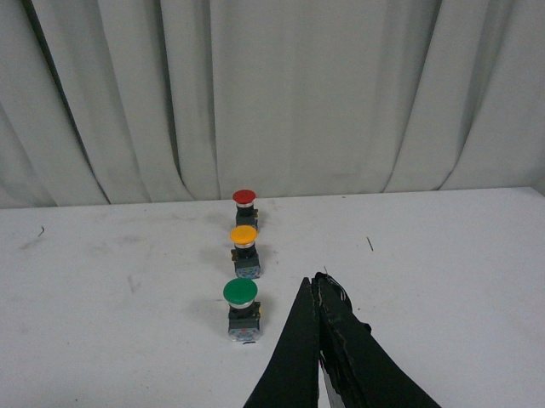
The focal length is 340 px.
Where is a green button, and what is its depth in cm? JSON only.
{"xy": [241, 291], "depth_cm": 37.9}
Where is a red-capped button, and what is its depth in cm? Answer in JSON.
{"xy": [243, 197], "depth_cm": 55.8}
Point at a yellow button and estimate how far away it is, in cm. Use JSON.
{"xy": [244, 234], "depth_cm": 46.9}
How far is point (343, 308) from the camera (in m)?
0.08
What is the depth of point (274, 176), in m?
0.66
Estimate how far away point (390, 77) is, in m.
0.55
